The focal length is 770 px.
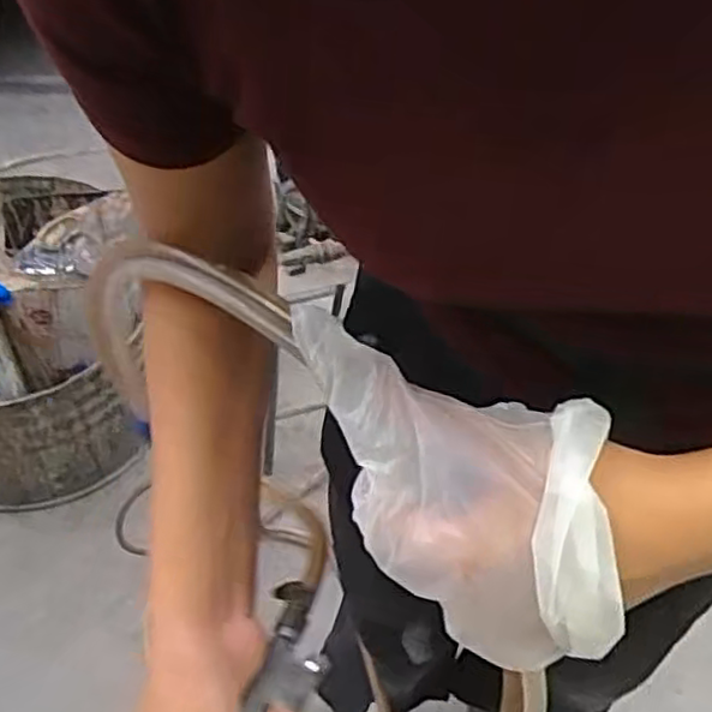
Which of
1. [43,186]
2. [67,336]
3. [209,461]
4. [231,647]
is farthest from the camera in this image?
[43,186]

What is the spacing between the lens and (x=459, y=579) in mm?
289

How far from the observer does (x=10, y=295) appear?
1136 millimetres

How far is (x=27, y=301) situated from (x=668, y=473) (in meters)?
1.047

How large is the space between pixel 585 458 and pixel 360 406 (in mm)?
82

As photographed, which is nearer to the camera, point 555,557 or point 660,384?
point 555,557

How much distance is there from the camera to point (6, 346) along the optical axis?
1169 millimetres

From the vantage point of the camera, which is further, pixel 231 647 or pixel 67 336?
pixel 67 336

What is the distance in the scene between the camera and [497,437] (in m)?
0.297

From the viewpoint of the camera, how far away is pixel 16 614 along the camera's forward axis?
118.7 cm

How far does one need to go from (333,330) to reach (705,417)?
0.187 meters

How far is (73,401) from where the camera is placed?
1157 millimetres

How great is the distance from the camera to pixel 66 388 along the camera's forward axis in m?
1.131

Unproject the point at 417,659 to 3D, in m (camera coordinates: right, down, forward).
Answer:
(0.061, 0.308, 0.779)

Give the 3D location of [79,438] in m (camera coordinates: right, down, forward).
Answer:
(-0.456, 0.138, 1.225)

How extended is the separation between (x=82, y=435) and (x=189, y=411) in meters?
0.906

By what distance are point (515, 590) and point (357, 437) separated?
3.15 inches

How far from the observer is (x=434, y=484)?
29.5cm

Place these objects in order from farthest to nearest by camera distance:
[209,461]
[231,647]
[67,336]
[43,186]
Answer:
[43,186] → [67,336] → [209,461] → [231,647]

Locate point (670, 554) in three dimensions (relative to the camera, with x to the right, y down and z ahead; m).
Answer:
(0.112, 0.072, 0.290)

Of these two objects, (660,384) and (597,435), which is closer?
(597,435)

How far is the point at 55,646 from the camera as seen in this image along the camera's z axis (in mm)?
1171

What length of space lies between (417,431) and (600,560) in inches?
3.05
